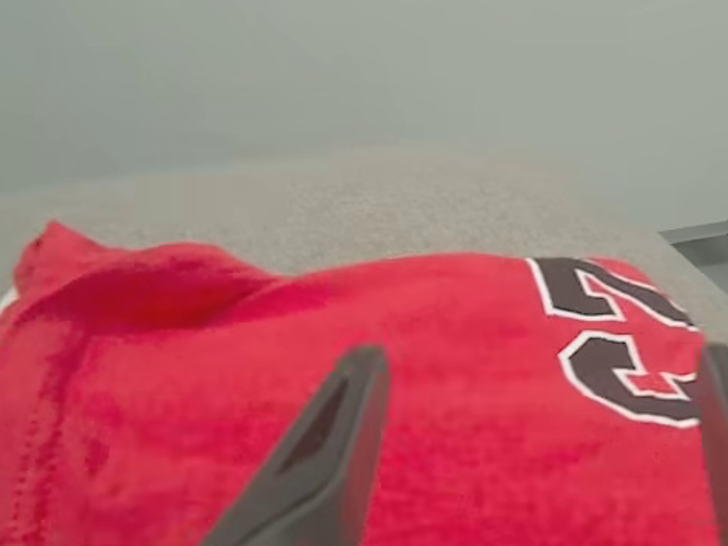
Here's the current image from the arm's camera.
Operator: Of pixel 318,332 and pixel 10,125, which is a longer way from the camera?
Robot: Pixel 10,125 is deeper.
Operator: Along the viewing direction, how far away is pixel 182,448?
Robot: 7.8 in.
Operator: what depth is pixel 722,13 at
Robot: I'd say 28.2 in.
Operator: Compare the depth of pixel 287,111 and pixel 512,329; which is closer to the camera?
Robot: Pixel 512,329 is the nearer one.
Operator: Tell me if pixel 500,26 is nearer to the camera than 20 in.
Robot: No.
